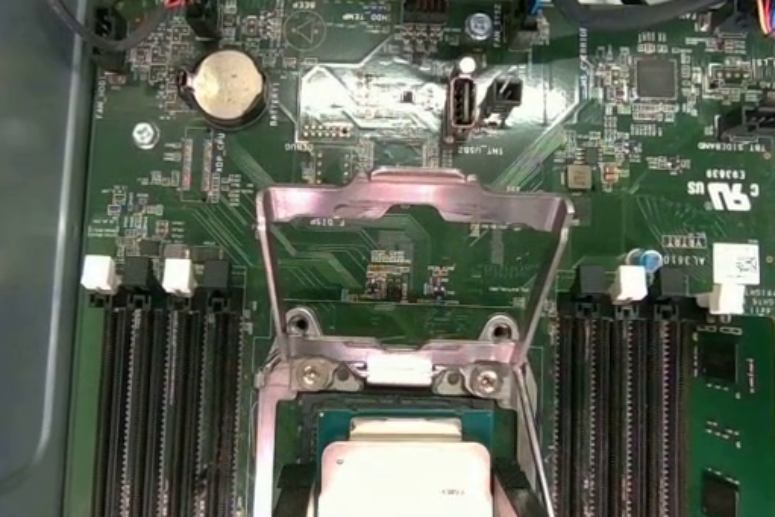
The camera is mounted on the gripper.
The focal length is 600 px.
- Must the chip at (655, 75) go left or right to be in the horizontal centre of the picture?
- Left.
- the move from the green circuit board at (611, 129) to the chip at (655, 75) in camera left/right, up/down, forward/back? Use centimeters.
- 1.3 centimeters right / 1.6 centimeters up / 0.1 centimeters forward.
- Is the chip more than 2.8 centimeters in width? Answer yes or no.
- No.
